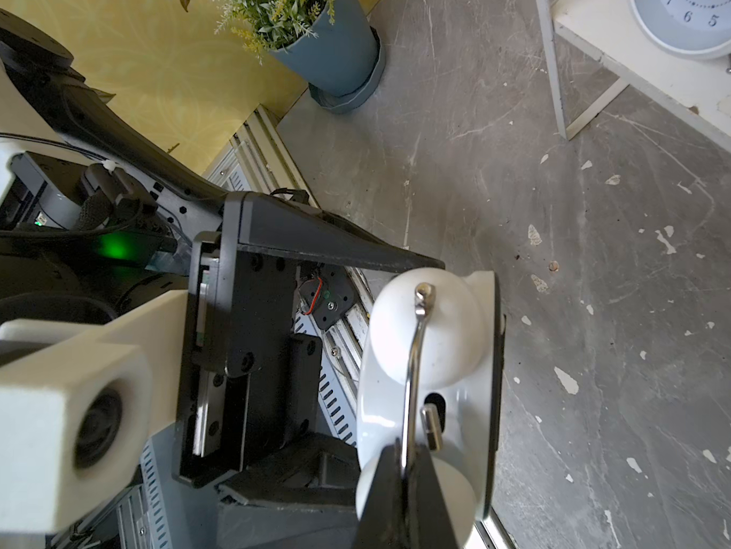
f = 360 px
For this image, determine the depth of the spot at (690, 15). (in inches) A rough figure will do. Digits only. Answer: 6
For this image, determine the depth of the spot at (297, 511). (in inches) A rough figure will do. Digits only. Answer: 6
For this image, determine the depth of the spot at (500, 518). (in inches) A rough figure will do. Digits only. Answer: 13
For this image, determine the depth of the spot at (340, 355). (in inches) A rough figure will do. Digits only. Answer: 18
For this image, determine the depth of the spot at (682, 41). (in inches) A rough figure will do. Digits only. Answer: 7
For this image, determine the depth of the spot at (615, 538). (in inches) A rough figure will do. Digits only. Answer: 12
